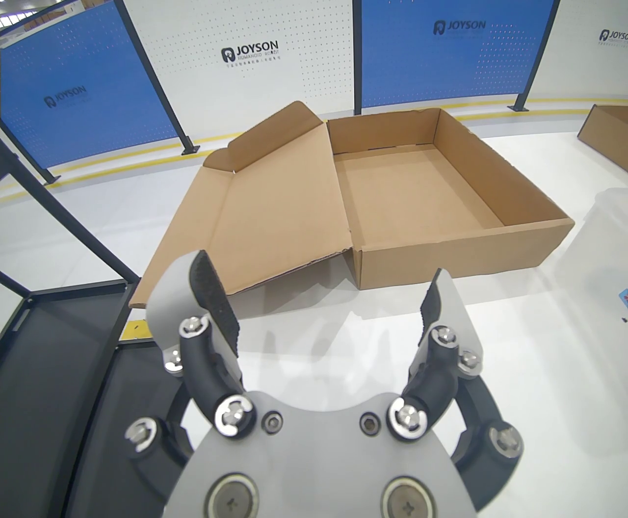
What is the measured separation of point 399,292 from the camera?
9.91 inches

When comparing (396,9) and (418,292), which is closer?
(418,292)

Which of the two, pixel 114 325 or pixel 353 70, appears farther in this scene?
pixel 353 70

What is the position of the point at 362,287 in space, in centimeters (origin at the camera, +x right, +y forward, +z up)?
(6.3, 25.4, -3.0)

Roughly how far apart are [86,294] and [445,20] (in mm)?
2230

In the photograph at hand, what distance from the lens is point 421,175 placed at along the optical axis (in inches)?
15.21

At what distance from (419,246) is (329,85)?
1.800 metres

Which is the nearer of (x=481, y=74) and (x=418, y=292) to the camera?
(x=418, y=292)

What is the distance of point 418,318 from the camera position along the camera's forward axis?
231 mm

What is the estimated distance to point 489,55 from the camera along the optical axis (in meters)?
1.448

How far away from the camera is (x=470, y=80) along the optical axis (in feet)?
5.140

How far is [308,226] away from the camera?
0.250 m

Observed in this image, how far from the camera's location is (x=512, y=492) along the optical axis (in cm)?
14.0

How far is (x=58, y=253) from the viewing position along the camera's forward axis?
116.0 cm

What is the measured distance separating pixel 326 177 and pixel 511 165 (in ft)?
0.754

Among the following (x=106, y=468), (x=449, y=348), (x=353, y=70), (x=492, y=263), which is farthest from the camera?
(x=353, y=70)

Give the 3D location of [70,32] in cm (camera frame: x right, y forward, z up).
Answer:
(-130.5, 109.7, 126.4)

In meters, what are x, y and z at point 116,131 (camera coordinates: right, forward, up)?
(-1.314, 1.552, 0.889)

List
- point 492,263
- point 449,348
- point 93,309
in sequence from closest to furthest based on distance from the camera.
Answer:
point 449,348
point 492,263
point 93,309

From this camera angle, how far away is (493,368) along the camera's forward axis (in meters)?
0.194

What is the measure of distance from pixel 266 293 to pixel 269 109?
175.0cm

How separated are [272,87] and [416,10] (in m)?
0.993

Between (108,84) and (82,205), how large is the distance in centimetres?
77.7
